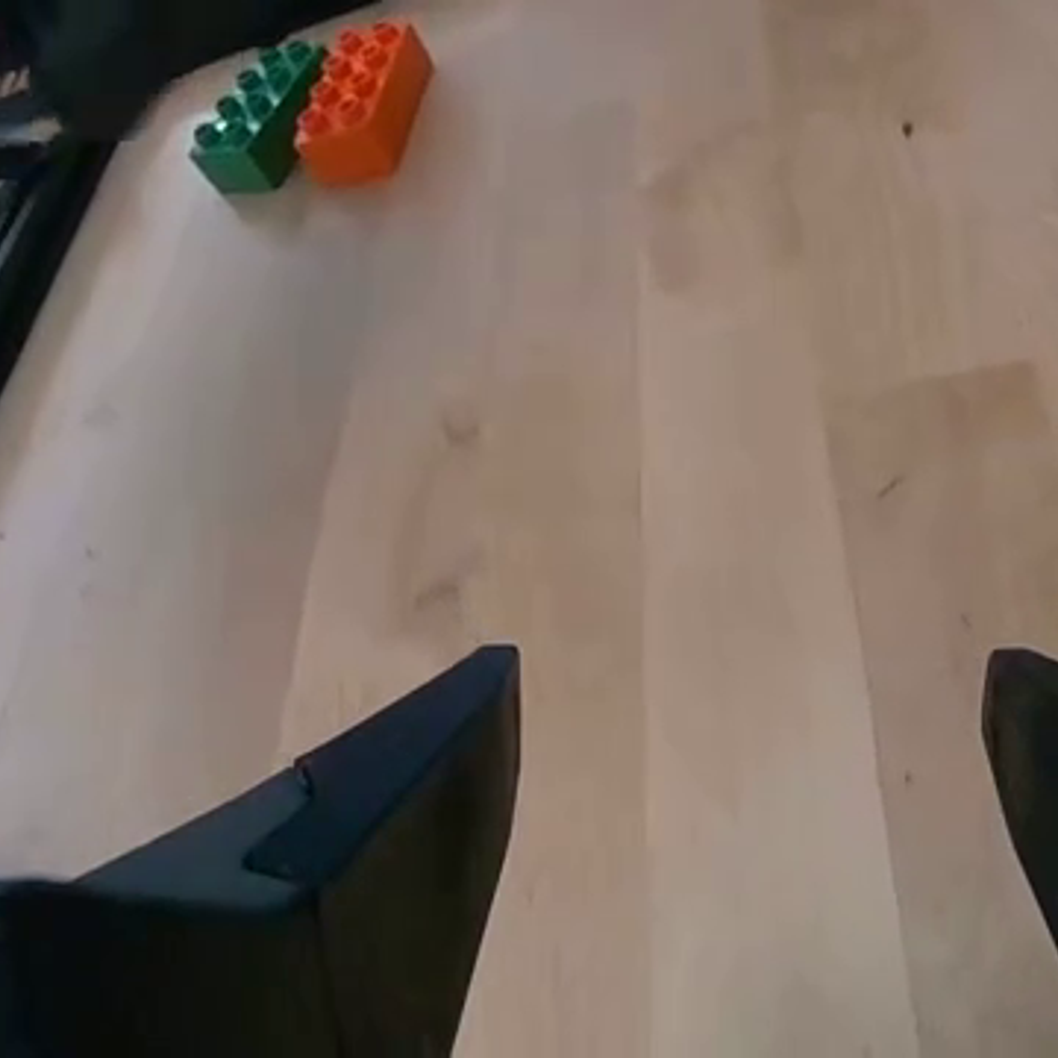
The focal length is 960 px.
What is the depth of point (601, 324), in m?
0.268
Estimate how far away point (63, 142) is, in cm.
40.0
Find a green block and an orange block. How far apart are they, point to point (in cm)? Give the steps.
Green block: pixel (242, 151), depth ≈ 35.3 cm
Orange block: pixel (365, 92), depth ≈ 34.2 cm
Difference across the image ≈ 5.2 cm
Depth difference = 35.3 − 34.2 = 1.1 cm
Straight-line distance = √(difference across the image² + depth difference²) = √(5.2² + 1.1²) = 5.3 cm
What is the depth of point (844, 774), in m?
0.182
